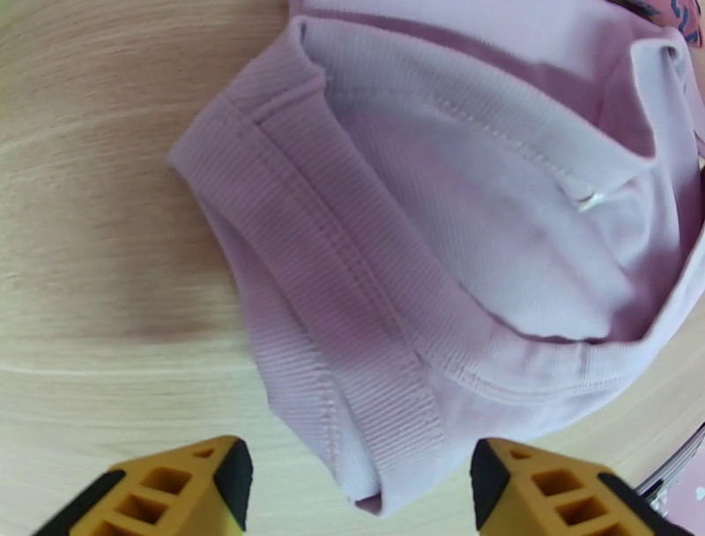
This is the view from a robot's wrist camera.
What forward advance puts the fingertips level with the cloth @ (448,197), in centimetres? 5.2 centimetres.
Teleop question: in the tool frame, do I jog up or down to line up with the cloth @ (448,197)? Up.
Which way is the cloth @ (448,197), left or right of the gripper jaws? Right.
